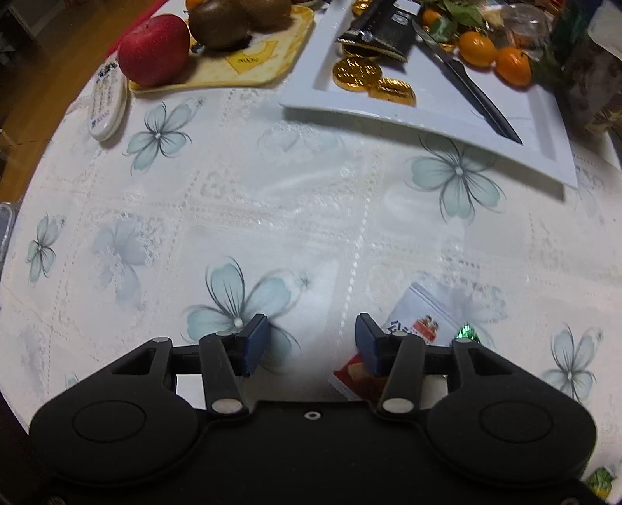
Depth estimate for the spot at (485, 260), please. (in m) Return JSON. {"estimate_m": 0.17}
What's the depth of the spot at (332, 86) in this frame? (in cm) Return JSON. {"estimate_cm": 21}
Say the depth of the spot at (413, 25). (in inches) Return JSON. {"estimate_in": 8}
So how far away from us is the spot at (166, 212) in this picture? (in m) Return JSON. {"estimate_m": 0.20}
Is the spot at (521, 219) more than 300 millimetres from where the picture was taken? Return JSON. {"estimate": false}
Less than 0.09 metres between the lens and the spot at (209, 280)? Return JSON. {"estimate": false}
